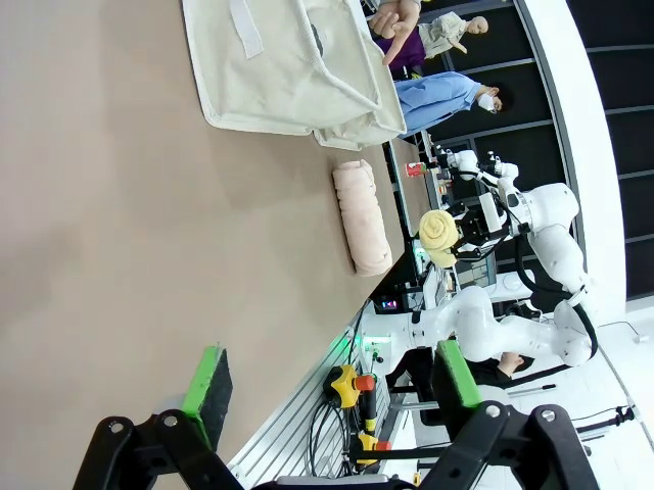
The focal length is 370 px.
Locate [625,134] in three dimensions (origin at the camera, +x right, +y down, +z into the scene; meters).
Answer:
(3.260, -1.271, 2.943)

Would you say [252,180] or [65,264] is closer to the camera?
[65,264]

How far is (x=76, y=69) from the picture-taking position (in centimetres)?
21.3

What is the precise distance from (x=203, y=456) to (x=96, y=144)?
0.813 ft

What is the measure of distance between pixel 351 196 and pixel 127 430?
1.980ft

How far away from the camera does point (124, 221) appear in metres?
0.25

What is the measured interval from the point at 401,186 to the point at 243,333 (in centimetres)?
188.4

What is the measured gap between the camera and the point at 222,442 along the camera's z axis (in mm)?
304

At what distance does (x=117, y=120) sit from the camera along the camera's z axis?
0.831ft

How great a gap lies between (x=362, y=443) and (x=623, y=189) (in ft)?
13.19

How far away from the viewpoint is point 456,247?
79.5 centimetres

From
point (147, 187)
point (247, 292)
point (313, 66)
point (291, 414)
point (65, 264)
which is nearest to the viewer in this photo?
point (65, 264)

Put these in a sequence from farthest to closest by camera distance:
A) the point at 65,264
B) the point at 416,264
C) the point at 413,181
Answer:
the point at 413,181 → the point at 416,264 → the point at 65,264

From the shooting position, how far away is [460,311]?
3.251ft

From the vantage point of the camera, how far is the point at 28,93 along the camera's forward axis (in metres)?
0.17

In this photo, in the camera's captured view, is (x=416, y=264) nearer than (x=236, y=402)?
No

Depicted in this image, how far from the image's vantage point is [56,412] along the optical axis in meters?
0.17

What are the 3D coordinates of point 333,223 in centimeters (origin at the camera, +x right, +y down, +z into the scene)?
(1.2, -4.9, 65.1)

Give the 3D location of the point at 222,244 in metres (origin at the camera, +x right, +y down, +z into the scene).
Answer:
(-0.105, -0.006, 0.363)

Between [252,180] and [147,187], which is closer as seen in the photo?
[147,187]

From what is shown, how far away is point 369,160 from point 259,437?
72.4 cm

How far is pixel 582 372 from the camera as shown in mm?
2792

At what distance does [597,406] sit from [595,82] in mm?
3286
